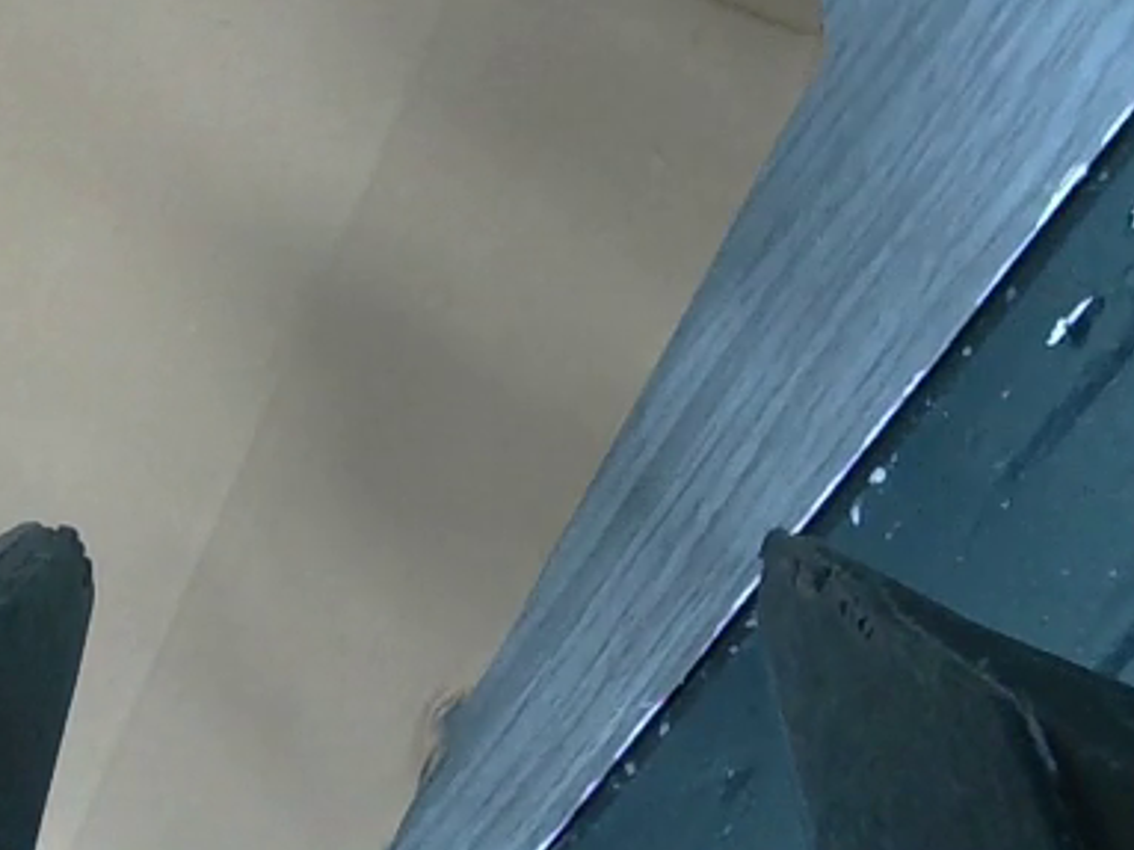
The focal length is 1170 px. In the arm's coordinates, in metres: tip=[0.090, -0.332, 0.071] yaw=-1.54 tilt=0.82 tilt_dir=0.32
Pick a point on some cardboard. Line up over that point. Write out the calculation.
Cardboard: at (39, 111)
Going straight down, the gripper lands at: (518, 495)
Gap right in the picture ≈ -0.093 m
Gap up in the picture ≈ 0.070 m
Picture right, in the arm's axes = (cos(yaw), sin(yaw)) = (cos(-1.54), sin(-1.54)) = (0.031, -1.000)
Picture up, in the arm's axes = (-sin(yaw), cos(yaw)) = (1.000, 0.031)
Move = gap right × picture right + gap up × picture up = -0.093 × (0.031, -1.000) + 0.070 × (1.000, 0.031) = (0.067, 0.095) m
Goal = tip + move = (0.090, -0.332) + (0.067, 0.095) = (0.157, -0.237) m
Length of the move = √(0.067² + 0.095²) = 0.116 m
Lined up before the move (within 0.02 m)? 0.116 ≥ 0.02, so no
